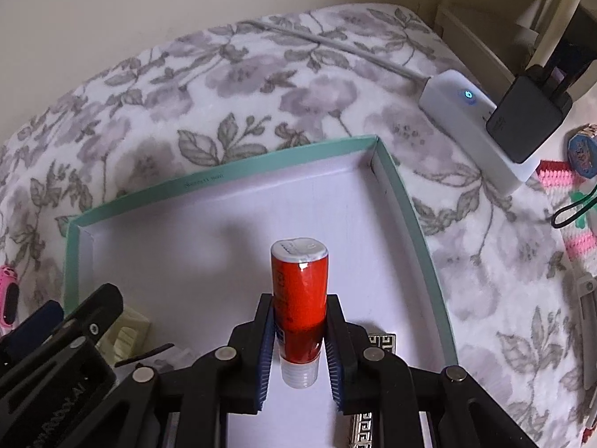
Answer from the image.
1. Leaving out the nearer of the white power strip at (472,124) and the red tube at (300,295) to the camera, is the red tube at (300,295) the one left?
no
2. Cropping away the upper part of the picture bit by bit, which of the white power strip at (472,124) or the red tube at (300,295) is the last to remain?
the red tube
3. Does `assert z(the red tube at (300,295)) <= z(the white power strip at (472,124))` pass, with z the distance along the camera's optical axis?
yes
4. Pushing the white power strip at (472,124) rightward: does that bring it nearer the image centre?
no
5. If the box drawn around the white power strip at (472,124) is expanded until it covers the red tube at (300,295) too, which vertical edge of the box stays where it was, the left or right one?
right
